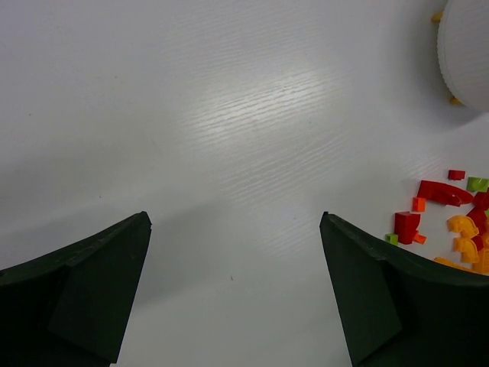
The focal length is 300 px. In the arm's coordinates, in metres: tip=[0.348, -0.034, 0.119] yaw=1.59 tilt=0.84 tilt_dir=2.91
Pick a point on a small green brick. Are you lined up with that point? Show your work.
Small green brick: pixel (476, 183)
Spot straight below the gripper: (204, 196)
Offset right in the picture ≈ 0.316 m
Offset up in the picture ≈ 0.003 m
Picture right, in the arm's axes = (cos(yaw), sin(yaw)) = (cos(1.59), sin(1.59)) = (-0.019, 1.000)
Picture up, in the arm's axes = (-sin(yaw), cos(yaw)) = (-1.000, -0.019)
Move = offset right * picture right + offset up * picture up = 0.316 * (-0.019, 1.000) + 0.003 * (-1.000, -0.019) = (-0.009, 0.316) m
New position = tip + move = (0.348, -0.034) + (-0.009, 0.316) = (0.339, 0.282) m
Length of the move = sqrt((-0.009)^2 + 0.316^2) = 0.316 m
Lined up (within 0.02 m)? 0.316 >= 0.02, so no
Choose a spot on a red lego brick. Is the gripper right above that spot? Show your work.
Red lego brick: pixel (440, 193)
Spot straight below the gripper: (204, 196)
Offset right in the picture ≈ 0.252 m
Offset up in the picture ≈ -0.005 m
Picture right, in the arm's axes = (cos(yaw), sin(yaw)) = (cos(1.59), sin(1.59)) = (-0.019, 1.000)
Picture up, in the arm's axes = (-sin(yaw), cos(yaw)) = (-1.000, -0.019)
Move = offset right * picture right + offset up * picture up = 0.252 * (-0.019, 1.000) + (-0.005) * (-1.000, -0.019) = (0.000, 0.252) m
New position = tip + move = (0.348, -0.034) + (0.000, 0.252) = (0.348, 0.218) m
Length of the move = sqrt(0.000^2 + 0.252^2) = 0.252 m
Lined up (within 0.02 m)? 0.252 >= 0.02, so no
